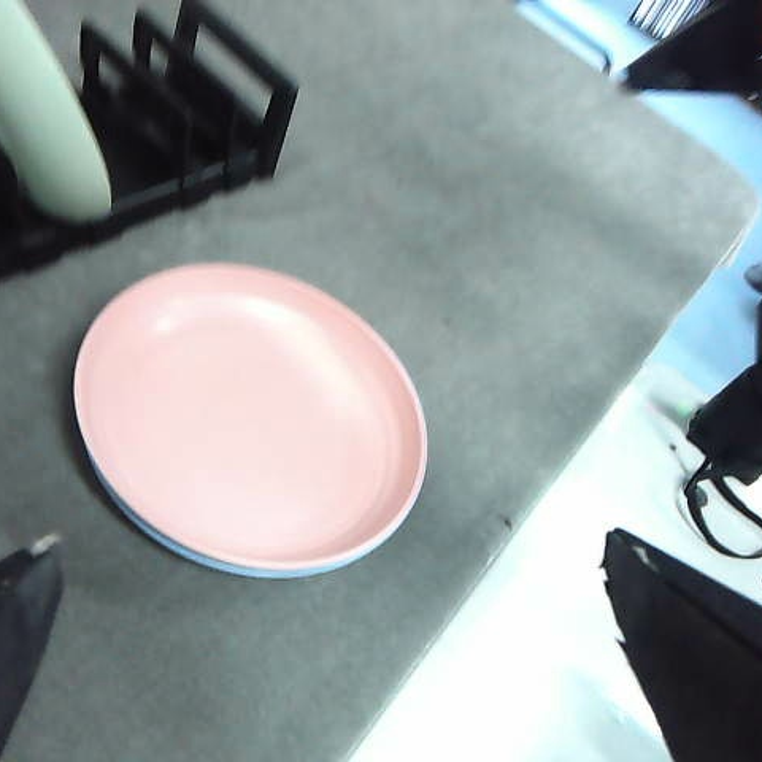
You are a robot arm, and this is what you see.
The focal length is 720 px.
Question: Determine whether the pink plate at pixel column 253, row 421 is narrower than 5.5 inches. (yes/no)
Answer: no

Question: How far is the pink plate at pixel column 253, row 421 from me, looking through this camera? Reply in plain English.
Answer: From the lens, the pink plate at pixel column 253, row 421 is about 16.9 inches away.

